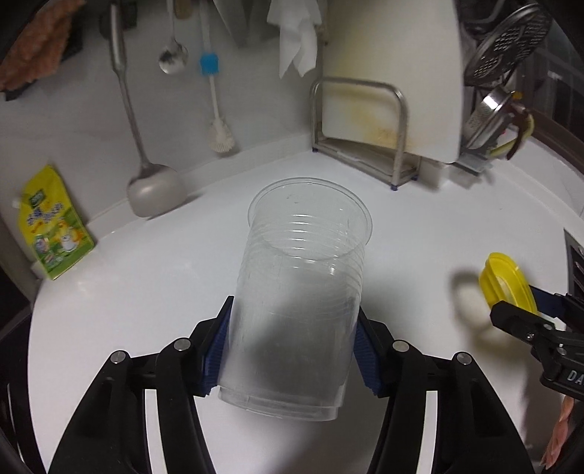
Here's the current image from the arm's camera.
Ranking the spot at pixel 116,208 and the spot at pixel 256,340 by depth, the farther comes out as the spot at pixel 116,208.
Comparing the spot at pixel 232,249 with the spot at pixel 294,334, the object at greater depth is the spot at pixel 232,249.
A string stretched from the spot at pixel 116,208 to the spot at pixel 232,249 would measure 24.4 centimetres.
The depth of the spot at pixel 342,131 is 38.8 centimetres.
